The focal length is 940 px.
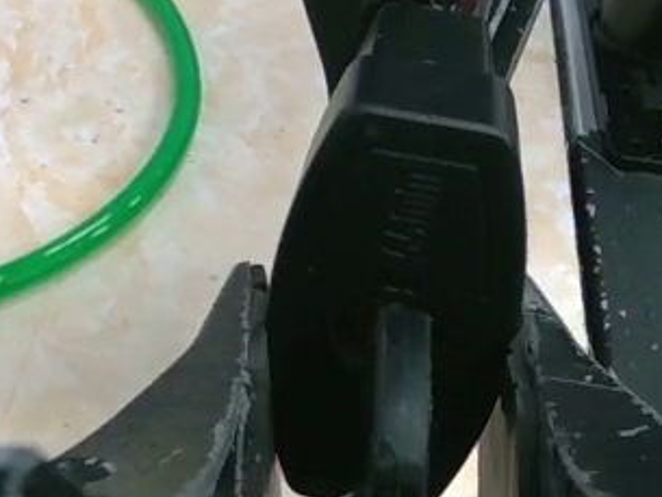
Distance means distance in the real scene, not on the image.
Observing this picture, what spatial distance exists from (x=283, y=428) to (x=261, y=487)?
1.2cm

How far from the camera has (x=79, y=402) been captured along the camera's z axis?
1.142 feet

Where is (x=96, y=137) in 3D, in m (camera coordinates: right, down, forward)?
(-0.105, -0.051, 0.428)

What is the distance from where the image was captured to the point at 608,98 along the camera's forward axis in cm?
46.8

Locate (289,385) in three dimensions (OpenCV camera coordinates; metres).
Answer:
(-0.004, 0.014, 0.098)

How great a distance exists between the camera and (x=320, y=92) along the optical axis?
0.464m

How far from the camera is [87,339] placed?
364mm

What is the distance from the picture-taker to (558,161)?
45.1 centimetres

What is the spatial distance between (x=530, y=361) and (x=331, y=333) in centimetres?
2.4

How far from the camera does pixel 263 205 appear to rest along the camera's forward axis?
41.4 centimetres

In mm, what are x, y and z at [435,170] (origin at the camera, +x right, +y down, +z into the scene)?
(11, -8, 100)

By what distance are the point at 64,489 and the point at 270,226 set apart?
1.200 ft

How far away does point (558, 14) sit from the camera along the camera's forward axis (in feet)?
1.719

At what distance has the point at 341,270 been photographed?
0.351 feet

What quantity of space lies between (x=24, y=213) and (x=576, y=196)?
0.817 ft

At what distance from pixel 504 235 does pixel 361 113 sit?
21 mm

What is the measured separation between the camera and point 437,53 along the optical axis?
11.4 centimetres

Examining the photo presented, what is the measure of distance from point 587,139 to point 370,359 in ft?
1.233
